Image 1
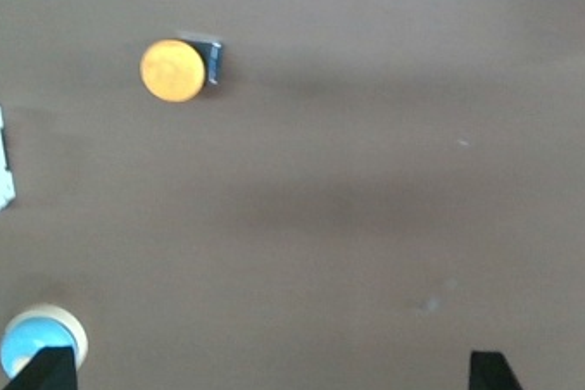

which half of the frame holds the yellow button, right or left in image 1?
left

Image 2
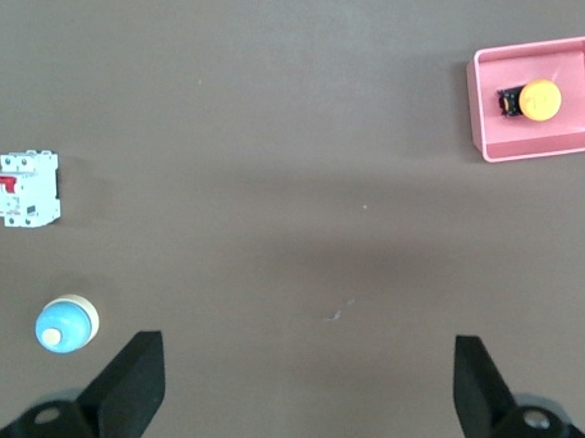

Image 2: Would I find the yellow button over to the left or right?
right

